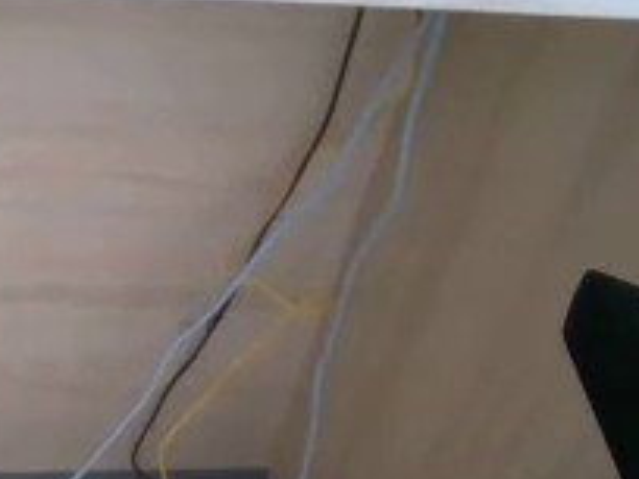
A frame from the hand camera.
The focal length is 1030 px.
Depth estimate for the spot at (336, 270), please. Answer: About 107.3 centimeters
Does the spot at (505, 339) fall at a range of less than 200 centimeters from the camera? Reply YES or NO. Answer: YES
Which is closer to where the photo was taken from, the spot at (230, 458) or the spot at (371, 92)? Answer: The spot at (371, 92)
